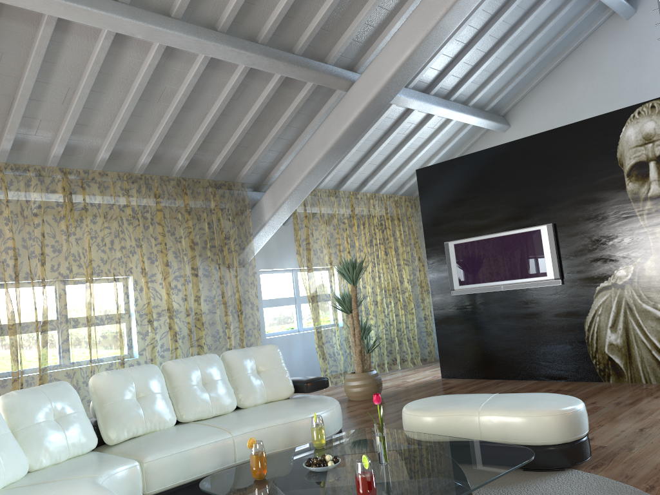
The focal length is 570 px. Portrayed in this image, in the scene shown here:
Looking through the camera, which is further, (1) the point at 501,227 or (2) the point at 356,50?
(1) the point at 501,227

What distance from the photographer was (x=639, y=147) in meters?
5.36

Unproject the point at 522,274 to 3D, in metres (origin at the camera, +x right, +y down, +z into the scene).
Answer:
(2.07, 0.29, 6.15)

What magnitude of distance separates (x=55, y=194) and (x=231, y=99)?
5.89 metres

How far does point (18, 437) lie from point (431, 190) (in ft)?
17.3

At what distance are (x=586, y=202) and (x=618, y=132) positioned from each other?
723 millimetres

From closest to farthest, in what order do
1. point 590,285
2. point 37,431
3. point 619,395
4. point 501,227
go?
1. point 37,431
2. point 619,395
3. point 590,285
4. point 501,227

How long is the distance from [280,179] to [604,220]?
3.46 metres

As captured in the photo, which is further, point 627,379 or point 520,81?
point 520,81

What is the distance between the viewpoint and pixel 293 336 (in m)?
8.03

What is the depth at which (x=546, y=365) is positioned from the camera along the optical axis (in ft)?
19.8

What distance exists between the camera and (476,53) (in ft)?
22.0

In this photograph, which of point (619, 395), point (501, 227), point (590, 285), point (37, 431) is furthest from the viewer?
point (501, 227)

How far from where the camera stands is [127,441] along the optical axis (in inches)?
133

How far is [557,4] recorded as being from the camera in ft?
21.5

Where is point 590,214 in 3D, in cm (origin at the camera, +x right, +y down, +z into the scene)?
(259, -33, 569)

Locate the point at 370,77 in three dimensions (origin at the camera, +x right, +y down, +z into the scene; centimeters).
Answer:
(40, -167, 561)

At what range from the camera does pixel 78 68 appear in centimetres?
461

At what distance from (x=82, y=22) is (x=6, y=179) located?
23.3 feet

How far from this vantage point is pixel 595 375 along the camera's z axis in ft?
18.6

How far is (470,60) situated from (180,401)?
5.17 meters

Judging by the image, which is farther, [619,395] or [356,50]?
[356,50]

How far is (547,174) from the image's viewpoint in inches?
236
